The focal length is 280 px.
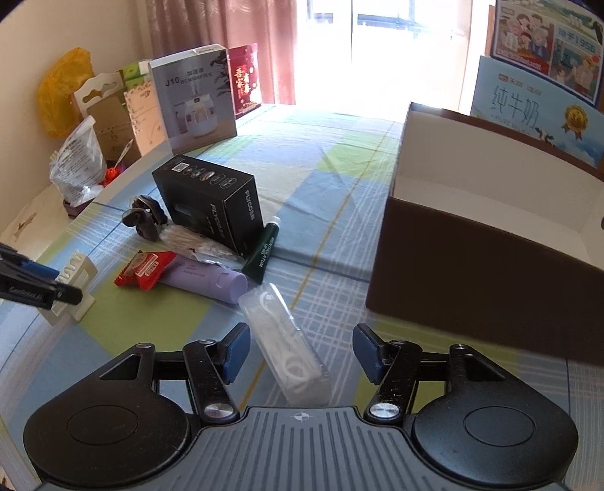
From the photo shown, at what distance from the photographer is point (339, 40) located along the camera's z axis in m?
1.180

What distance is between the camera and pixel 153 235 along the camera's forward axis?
310 mm

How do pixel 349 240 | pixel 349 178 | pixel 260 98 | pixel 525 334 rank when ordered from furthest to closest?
pixel 260 98, pixel 349 178, pixel 349 240, pixel 525 334

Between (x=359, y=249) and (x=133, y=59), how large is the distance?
6.898 feet

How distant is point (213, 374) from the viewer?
7.4cm

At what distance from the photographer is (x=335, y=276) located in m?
0.273

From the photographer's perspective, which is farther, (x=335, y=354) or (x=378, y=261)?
(x=335, y=354)

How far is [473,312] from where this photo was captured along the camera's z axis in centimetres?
19.1

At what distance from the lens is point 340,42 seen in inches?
46.85

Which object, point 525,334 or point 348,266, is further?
point 348,266

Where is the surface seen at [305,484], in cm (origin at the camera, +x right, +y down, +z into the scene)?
(0.1, 3.8, 3.7)

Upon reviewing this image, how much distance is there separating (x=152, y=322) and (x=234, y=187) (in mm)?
150

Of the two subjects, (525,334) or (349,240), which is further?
(349,240)

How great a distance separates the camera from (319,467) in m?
0.042

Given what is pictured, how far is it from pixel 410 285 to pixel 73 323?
34.0 cm

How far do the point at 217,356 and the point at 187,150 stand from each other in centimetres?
48.1

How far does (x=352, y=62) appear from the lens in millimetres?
1281

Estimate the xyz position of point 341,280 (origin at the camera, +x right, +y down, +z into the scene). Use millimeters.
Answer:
(38, 18, 269)

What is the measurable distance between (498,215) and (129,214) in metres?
0.479

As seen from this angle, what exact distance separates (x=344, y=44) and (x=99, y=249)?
5.085 feet

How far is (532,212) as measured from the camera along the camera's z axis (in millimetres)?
322

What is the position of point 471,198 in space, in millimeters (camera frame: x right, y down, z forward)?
(245, -91, 346)

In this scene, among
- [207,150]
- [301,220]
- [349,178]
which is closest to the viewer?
[301,220]
